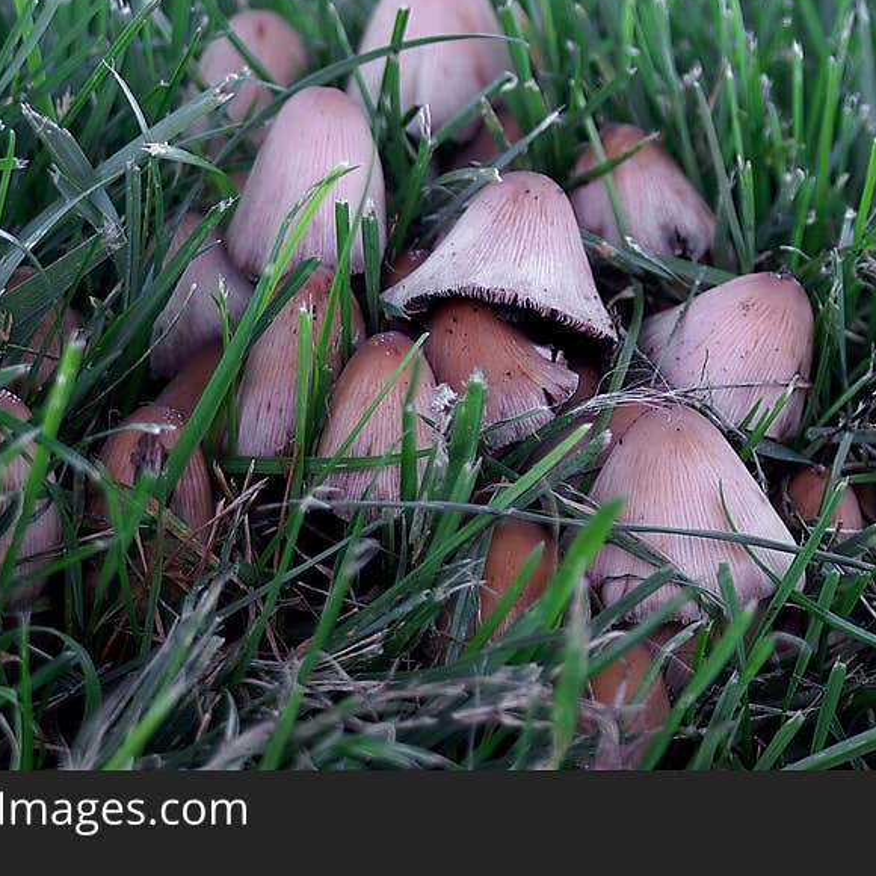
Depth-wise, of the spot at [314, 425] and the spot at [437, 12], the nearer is the spot at [314, 425].
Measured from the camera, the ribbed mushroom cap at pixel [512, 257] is 32.5 cm away.
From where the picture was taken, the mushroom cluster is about 32.5 cm away.
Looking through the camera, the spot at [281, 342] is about 32.1 cm away.
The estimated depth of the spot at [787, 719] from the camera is 31.7 cm.
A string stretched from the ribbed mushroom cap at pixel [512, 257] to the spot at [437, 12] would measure 7.7 cm.
